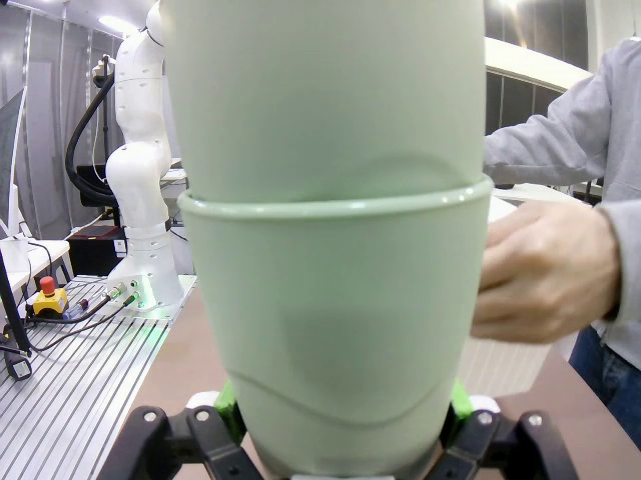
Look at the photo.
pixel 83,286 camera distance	91 centimeters
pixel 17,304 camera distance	69 centimeters
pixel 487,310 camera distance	18 centimeters
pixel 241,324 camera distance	7 centimeters
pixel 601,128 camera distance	42 centimeters
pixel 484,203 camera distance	7 centimeters
